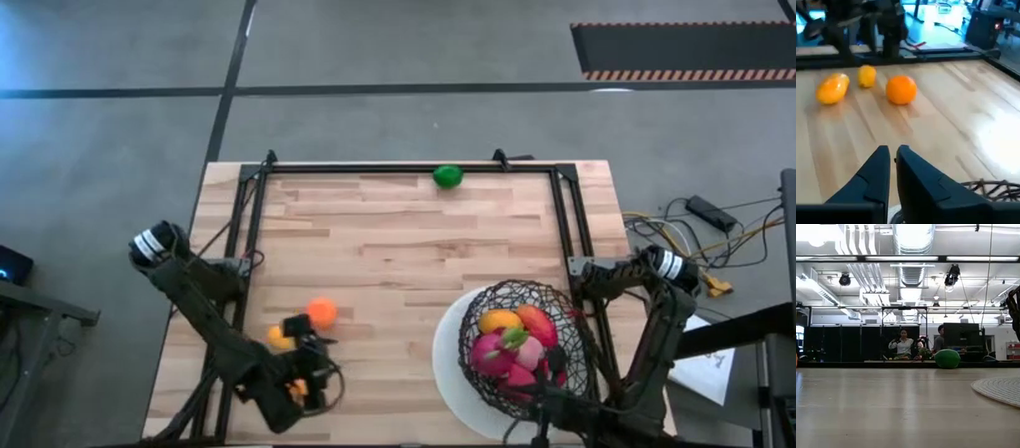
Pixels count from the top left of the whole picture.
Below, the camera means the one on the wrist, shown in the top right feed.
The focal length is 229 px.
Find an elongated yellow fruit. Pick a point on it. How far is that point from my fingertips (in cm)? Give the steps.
Where the fingertips would meet: at (898, 159), depth ≈ 10.9 cm
Elongated yellow fruit: at (833, 87), depth ≈ 53.0 cm
Ahead = object depth - fingertip depth = 53.0 - 10.9 = 42.1 cm
Right of the fingertips ≈ -11.1 cm
Down from the fingertips ≈ -9.5 cm
Straight-line distance = sqrt(ahead^2 + right^2 + down^2) = sqrt(42.1^2 + (-11.1)^2 + (-9.5)^2) = 44.6 cm
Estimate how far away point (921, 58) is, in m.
0.786
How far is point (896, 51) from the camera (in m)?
0.743
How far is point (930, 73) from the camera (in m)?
0.727
